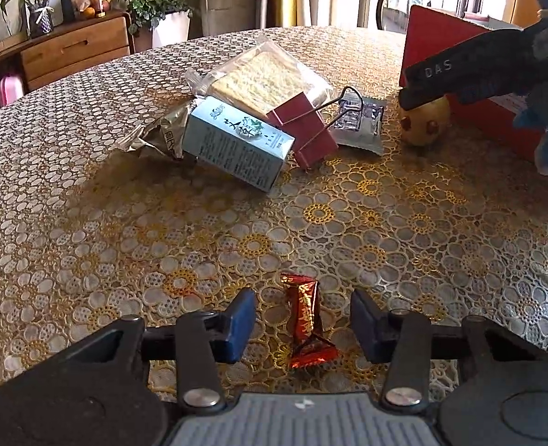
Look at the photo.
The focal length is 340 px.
From the camera, the spot at column 55, row 2 is more distant than the spot at column 84, row 271 by 97.8cm.
From the camera's viewpoint, the closer of the spot at column 346, row 313 and the spot at column 298, row 114 is the spot at column 346, row 313.
The distance from the camera to the spot at column 131, row 327 is 9.4cm.
For the spot at column 459, row 287 versus the spot at column 387, row 175, closer to the camera is the spot at column 459, row 287.
The segment joining the spot at column 346, row 313 and the spot at column 298, row 114 has a length of 14.6cm.
